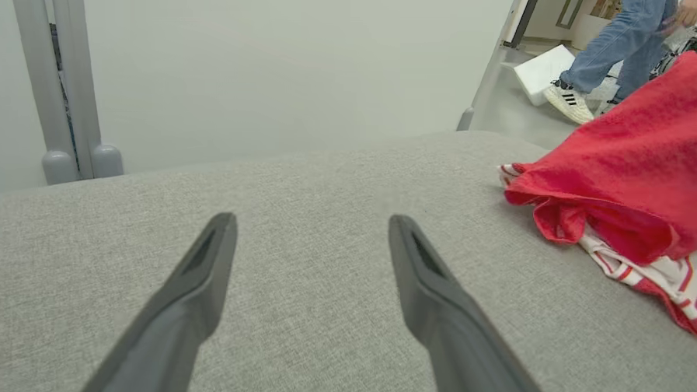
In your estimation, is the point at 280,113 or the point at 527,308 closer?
the point at 527,308

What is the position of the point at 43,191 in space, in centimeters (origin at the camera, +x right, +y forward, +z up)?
(-22.9, 25.7, 0.4)

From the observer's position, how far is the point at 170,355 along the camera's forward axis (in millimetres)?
64

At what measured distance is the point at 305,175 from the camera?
0.35 m

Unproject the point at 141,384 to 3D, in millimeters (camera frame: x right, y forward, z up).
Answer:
(-34, 57, -31)

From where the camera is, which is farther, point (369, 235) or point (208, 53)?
point (208, 53)

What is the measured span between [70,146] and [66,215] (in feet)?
1.23

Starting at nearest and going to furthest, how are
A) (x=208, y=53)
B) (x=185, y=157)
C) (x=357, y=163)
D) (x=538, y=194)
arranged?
1. (x=538, y=194)
2. (x=357, y=163)
3. (x=208, y=53)
4. (x=185, y=157)

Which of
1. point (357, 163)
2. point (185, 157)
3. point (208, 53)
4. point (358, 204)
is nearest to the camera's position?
point (358, 204)

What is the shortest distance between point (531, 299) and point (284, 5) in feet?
1.88

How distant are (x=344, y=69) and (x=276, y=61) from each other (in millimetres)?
162

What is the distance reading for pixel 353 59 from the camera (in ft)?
2.54

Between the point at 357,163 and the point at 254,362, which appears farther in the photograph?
the point at 357,163

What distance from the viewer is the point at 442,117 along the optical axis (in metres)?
1.07

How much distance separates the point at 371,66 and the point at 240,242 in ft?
2.16

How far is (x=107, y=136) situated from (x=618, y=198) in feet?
2.08

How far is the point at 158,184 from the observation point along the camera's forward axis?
29.1cm

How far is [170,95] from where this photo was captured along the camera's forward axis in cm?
57.4

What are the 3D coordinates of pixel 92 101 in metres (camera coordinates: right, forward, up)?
(-0.370, 0.508, 0.139)

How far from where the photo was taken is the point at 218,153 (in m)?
0.68

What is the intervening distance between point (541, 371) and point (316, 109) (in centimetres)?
65.0

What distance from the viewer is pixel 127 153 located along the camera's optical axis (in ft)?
1.89

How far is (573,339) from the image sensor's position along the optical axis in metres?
0.24
